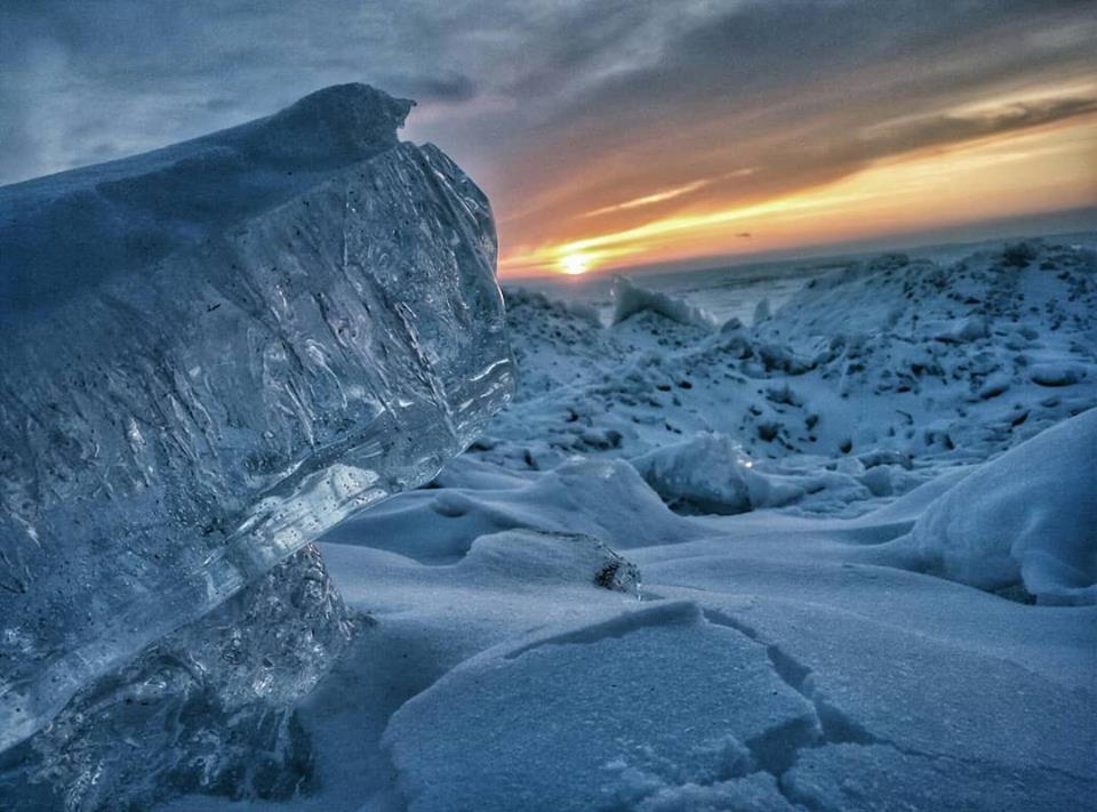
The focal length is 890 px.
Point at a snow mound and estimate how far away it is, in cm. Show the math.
Location: (551, 560)
Endpoints: (469, 551), (638, 571)
Span in the image = √((638 − 469)² + (571 − 551)²) = 170 px
Real span ≈ 42.9 cm
Distance from the camera = focal length × real span ÷ span in the image = 890 × 42.9 ÷ 170 = 224.6 cm
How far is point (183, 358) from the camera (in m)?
1.779
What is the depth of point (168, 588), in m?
1.765
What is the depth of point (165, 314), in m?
1.767
